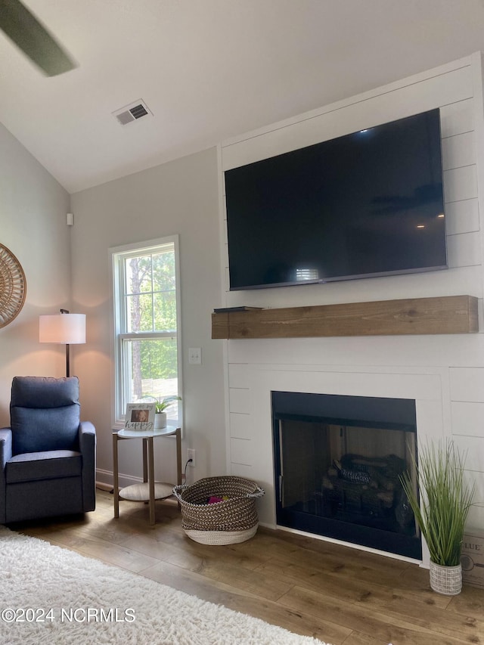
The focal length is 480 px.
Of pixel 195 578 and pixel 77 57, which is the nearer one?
pixel 195 578

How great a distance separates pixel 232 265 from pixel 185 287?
53 cm

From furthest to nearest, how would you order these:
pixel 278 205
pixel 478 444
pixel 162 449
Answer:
pixel 162 449 > pixel 278 205 > pixel 478 444

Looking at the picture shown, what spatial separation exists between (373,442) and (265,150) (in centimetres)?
187

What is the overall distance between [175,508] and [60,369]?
5.43 feet

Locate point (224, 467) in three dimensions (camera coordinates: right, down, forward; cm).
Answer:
(-11, 96, 319)

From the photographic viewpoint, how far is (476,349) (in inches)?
89.4

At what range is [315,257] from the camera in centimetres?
268

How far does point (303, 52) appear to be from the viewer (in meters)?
2.58

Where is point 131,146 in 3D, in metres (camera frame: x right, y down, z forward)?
(-0.82, -1.31, 3.59)

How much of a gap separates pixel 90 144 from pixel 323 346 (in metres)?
2.41

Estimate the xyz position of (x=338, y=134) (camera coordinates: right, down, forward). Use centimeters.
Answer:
(55, -107, 275)

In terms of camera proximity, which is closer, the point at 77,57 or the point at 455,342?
the point at 455,342

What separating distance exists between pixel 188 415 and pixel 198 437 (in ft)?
0.56

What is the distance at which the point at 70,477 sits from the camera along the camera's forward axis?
3.14 meters

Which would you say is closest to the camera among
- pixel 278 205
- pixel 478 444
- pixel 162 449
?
pixel 478 444

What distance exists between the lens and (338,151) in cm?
260

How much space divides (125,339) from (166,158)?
56.6 inches

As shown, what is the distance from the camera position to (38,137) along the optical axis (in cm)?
383

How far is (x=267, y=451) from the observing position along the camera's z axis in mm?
2975

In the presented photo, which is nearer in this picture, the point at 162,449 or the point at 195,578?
the point at 195,578

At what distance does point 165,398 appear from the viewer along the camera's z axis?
352cm

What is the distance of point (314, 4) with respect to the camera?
234 cm
